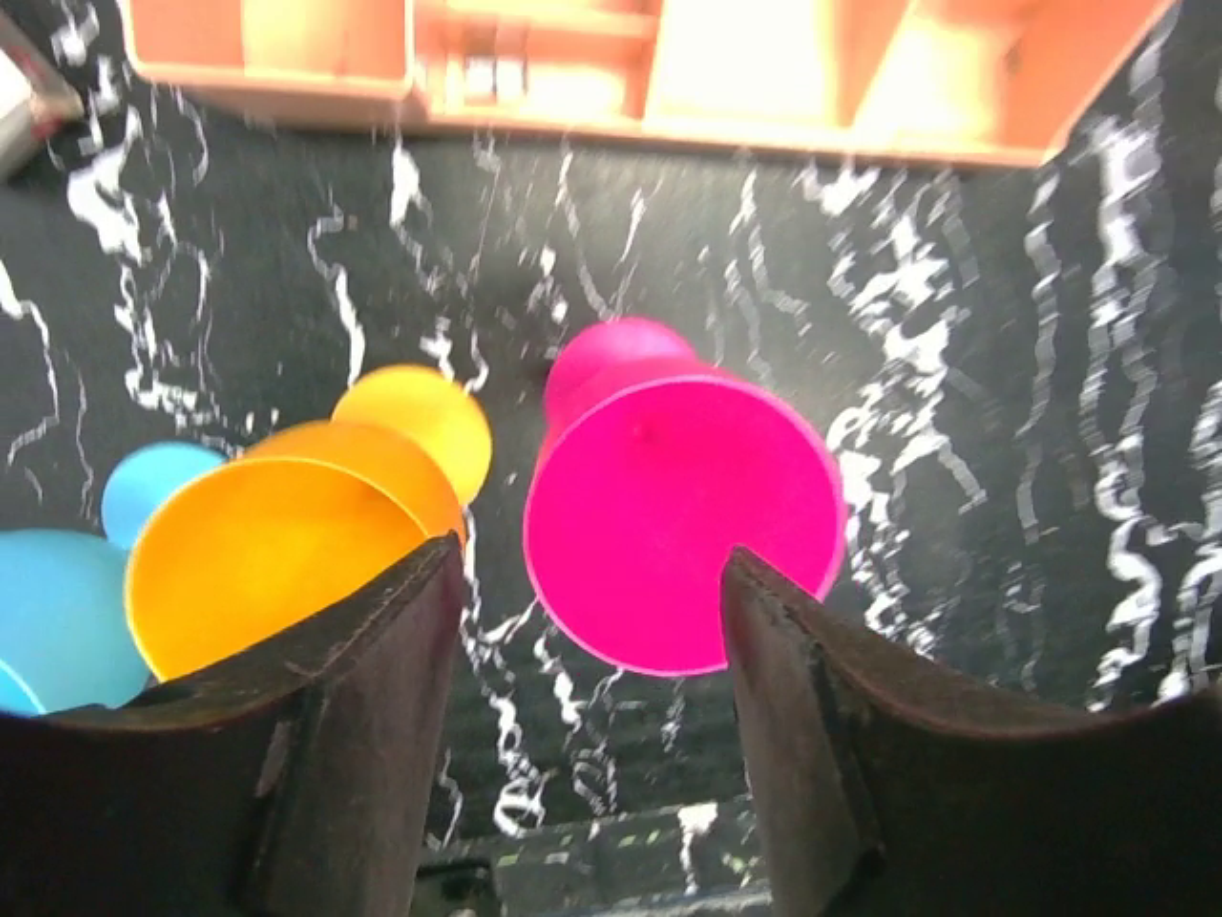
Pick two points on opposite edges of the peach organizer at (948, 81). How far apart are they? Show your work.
Real span ≈ 31.9 cm
Opposite edges: (165, 83), (1104, 83)
Apparent span = 1104 - 165 = 939 px
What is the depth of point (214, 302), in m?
0.324
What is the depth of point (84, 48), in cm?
29.3
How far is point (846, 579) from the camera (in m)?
0.383
